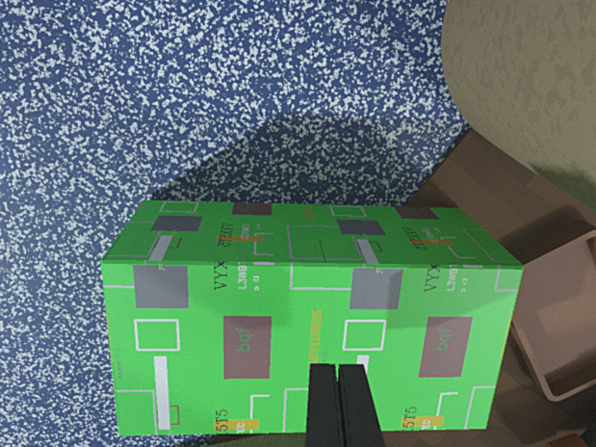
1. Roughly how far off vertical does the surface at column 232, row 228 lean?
Around 0°
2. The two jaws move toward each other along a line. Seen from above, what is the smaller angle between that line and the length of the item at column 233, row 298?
Around 2°
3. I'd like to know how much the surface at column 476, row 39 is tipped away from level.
Around 86°
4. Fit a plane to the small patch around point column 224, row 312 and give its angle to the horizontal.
Around 0°
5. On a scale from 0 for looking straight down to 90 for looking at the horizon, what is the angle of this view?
Around 22°
